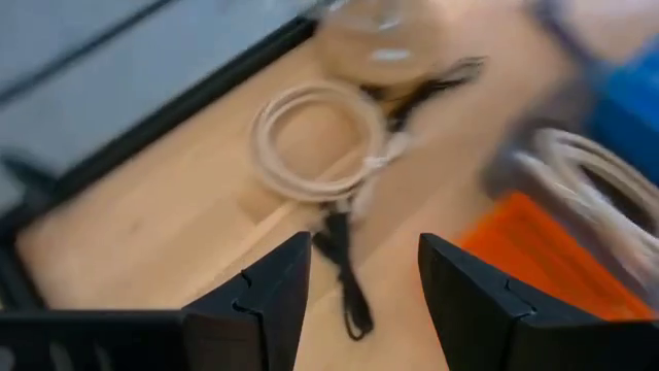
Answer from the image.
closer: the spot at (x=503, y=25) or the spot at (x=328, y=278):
spot at (x=328, y=278)
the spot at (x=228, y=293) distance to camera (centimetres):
6.6
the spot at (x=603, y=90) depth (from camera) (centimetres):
31.6
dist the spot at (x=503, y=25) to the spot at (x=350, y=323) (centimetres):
39.2
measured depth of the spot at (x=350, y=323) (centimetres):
29.7
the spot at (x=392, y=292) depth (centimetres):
30.6
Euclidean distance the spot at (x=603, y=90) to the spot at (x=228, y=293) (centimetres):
39.3
